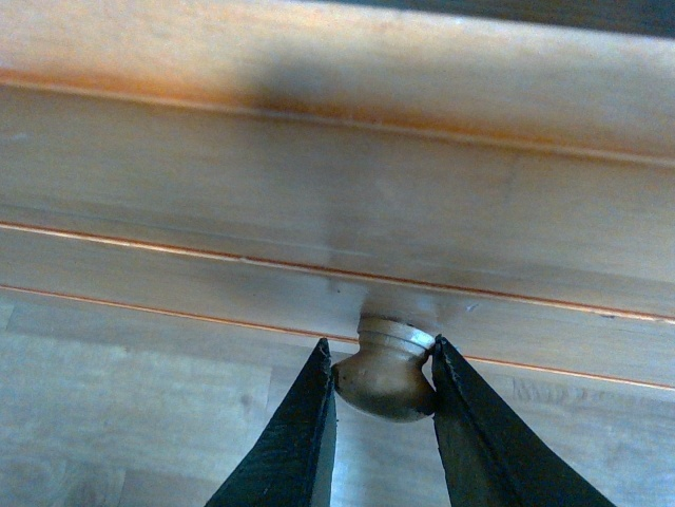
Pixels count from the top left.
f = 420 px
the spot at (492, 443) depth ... 6.8 centimetres
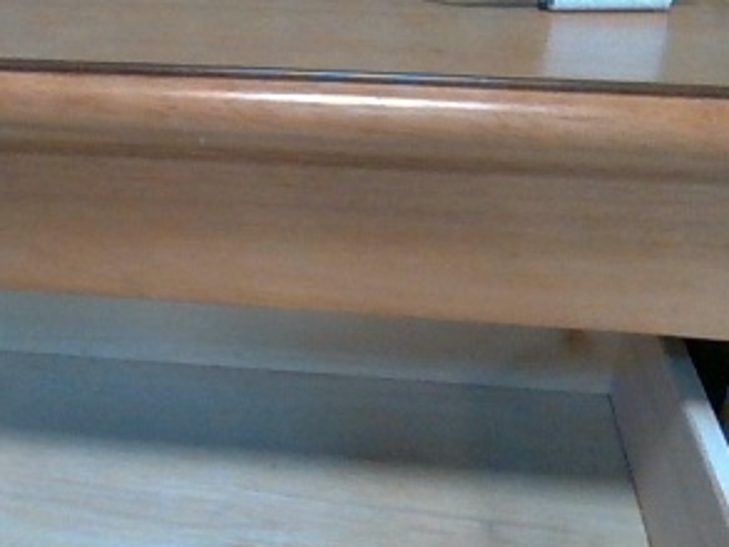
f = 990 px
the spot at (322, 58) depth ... 32.3 centimetres
